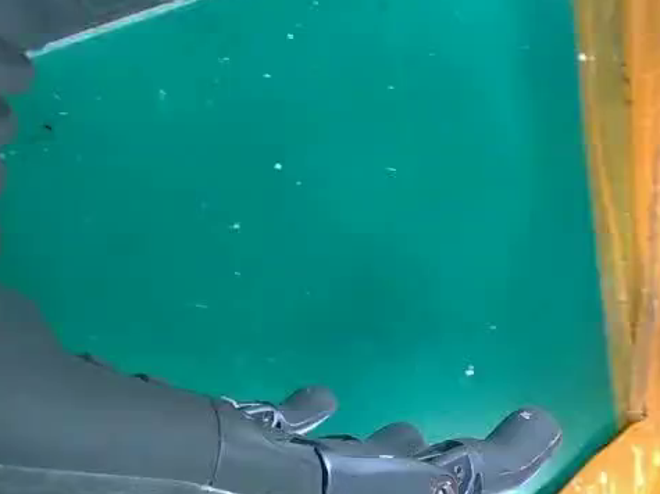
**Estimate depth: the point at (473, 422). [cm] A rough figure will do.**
Close to 32 cm.

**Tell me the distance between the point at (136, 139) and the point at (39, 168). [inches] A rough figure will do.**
roughly 1 in

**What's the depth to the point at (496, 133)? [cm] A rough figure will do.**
The camera is 26 cm from the point at (496, 133).

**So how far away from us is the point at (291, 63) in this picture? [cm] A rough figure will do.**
I'd say 21 cm.

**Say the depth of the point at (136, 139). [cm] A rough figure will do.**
About 20 cm.

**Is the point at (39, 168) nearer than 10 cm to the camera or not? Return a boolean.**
False

